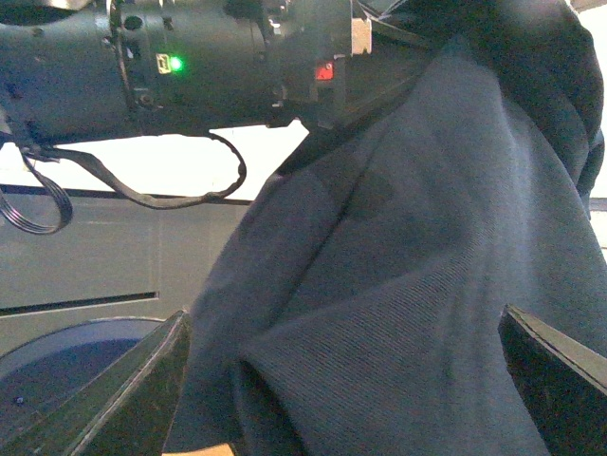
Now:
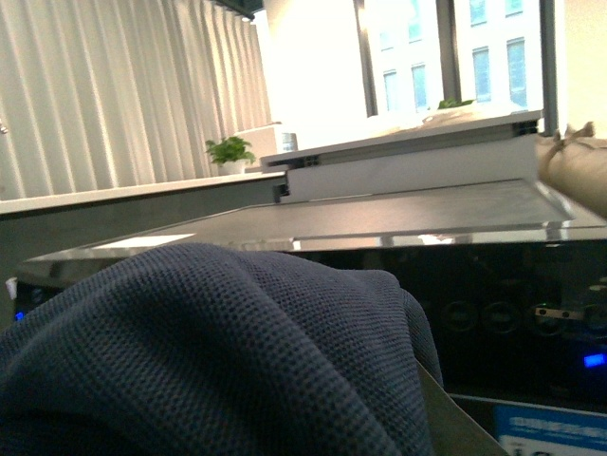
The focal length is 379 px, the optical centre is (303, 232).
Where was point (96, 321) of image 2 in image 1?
on the gripper
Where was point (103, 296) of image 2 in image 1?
on the gripper
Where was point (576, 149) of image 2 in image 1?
out of view
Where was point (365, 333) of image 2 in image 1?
on the gripper
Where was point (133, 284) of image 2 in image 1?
on the gripper
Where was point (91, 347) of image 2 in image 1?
on the gripper
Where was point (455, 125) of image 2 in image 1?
out of view
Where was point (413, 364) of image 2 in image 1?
on the gripper
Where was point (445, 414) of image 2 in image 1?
on the gripper
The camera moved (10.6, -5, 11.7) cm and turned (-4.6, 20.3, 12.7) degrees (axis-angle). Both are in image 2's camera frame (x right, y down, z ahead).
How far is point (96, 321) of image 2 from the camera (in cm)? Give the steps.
Match in image 1: it moves with the camera, so can't triangulate
Depth by eye ≈ 6.2 cm
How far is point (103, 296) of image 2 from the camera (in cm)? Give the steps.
Match in image 1: it moves with the camera, so can't triangulate
Depth by eye ≈ 6.3 cm
